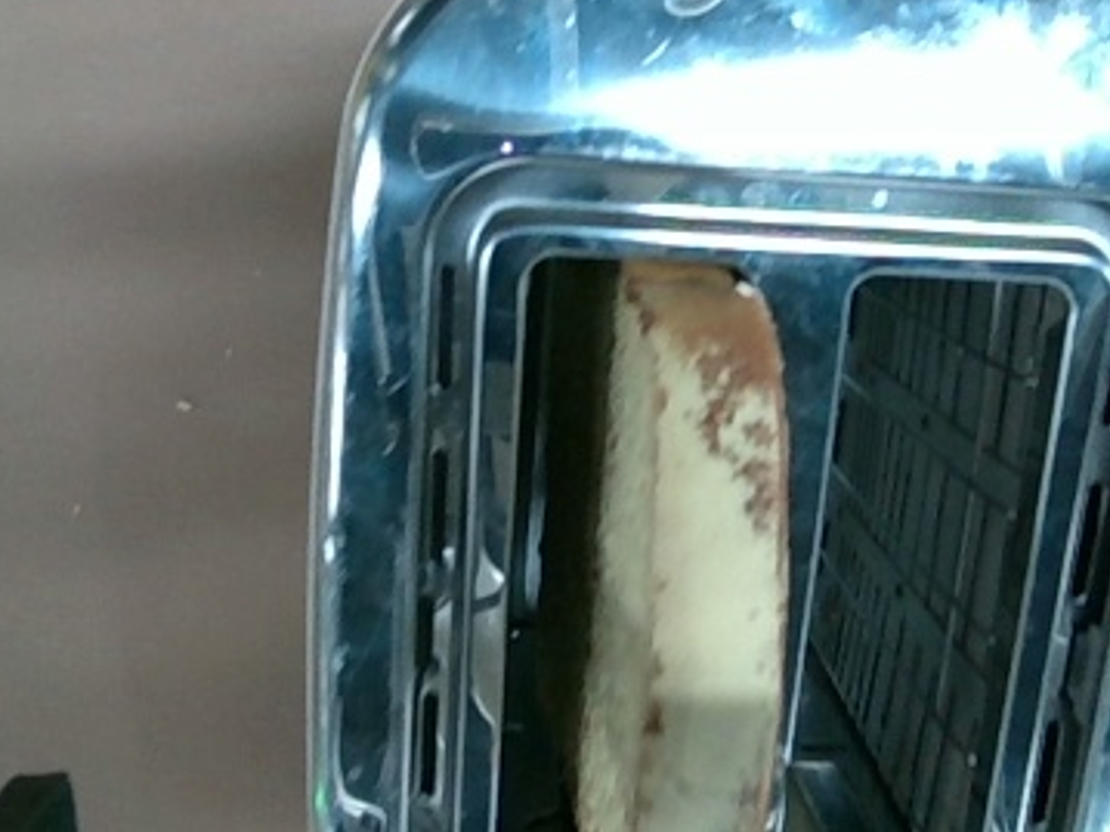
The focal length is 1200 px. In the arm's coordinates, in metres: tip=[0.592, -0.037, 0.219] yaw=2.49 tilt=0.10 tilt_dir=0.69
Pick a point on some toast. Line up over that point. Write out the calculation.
Toast: pixel (684, 601)
Spot straight below the gripper: (452, 641)
Error right in the image ≈ 0.034 m
Error up in the image ≈ 0.026 m
Image right, in the arm's axes = (cos(yaw), sin(yaw)) = (cos(2.49), sin(2.49)) = (-0.795, 0.606)
Image up, in the arm's axes = (-sin(yaw), cos(yaw)) = (-0.606, -0.795)
Move = error right × image right + error up × image up = 0.034 × (-0.795, 0.606) + 0.026 × (-0.606, -0.795) = (-0.043, 0.000) m
Goal = tip + move = (0.592, -0.037) + (-0.043, 0.000) = (0.549, -0.037) m
Length of the move = √((-0.043)² + 0.000²) = 0.043 m
Already lined up (within 0.02 m)? 0.043 ≥ 0.02, so no
